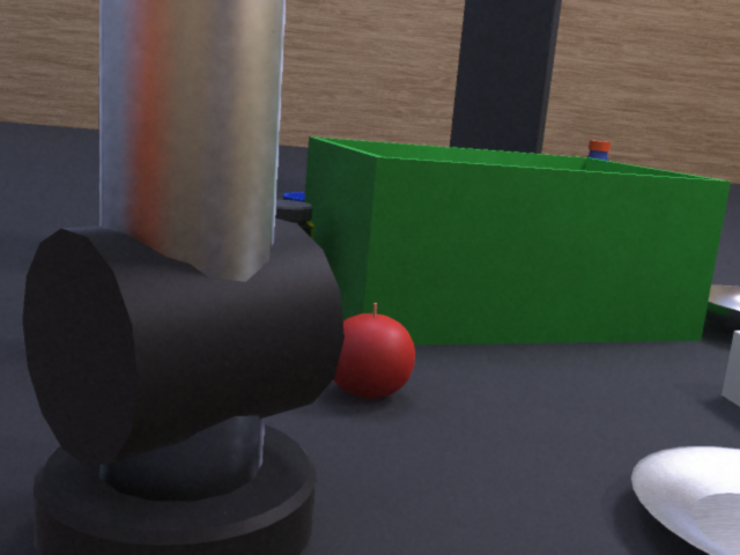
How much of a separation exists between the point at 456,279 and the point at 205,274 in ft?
1.372

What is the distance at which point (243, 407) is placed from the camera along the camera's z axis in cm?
34.7

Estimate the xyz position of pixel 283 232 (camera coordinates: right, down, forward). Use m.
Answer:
(-0.042, -0.022, 0.377)

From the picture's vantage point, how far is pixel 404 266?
2.294 feet

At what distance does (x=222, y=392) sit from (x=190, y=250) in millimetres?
62

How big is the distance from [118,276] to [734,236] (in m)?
1.668

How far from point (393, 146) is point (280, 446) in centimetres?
58.3

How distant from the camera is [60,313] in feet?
1.100

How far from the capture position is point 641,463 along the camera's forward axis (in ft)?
1.532

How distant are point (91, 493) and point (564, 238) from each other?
51.9 centimetres

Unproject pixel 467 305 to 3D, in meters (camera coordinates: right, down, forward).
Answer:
(0.092, 0.027, 0.728)

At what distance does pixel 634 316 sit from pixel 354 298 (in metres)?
0.292

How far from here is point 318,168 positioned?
2.827 feet

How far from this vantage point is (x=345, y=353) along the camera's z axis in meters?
0.556

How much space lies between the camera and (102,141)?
333 millimetres

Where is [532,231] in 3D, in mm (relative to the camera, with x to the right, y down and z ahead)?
(153, -43, 730)

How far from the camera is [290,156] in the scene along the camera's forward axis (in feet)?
9.167

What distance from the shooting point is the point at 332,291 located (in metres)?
0.370
